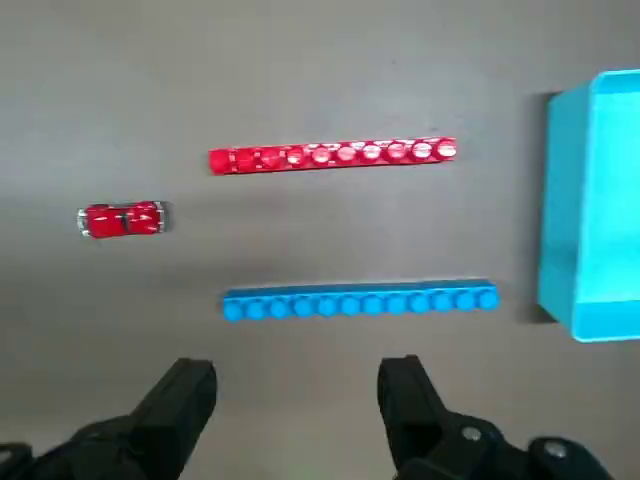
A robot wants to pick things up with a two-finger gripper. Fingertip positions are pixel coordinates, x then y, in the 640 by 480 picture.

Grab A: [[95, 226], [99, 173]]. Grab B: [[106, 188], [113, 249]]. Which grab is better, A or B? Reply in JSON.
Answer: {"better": "B", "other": "finger_hits_object"}

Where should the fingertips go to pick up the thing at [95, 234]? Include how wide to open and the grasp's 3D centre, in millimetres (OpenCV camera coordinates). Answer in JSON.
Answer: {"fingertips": [[117, 197], [124, 240]], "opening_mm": 61, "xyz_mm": [-281, -35, 536]}

